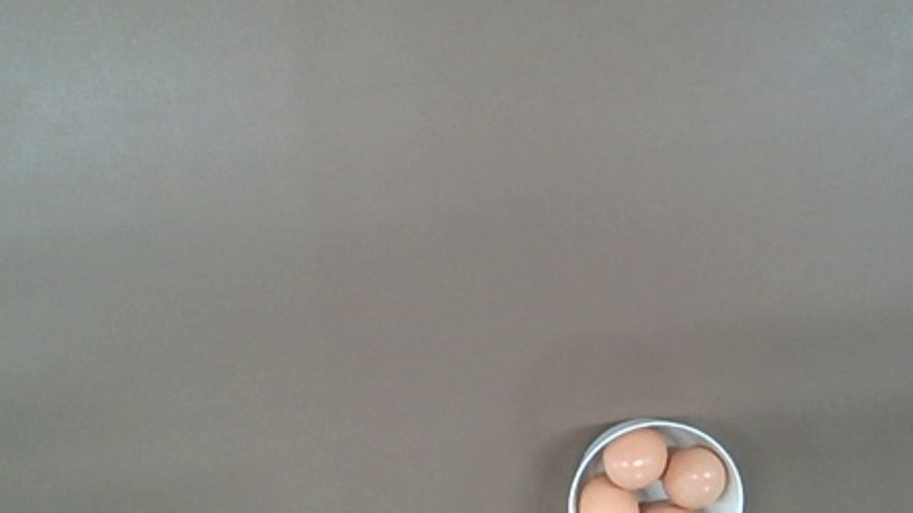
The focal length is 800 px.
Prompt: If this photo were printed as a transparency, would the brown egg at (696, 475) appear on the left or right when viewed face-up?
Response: right

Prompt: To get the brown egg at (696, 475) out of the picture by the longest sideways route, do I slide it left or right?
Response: left

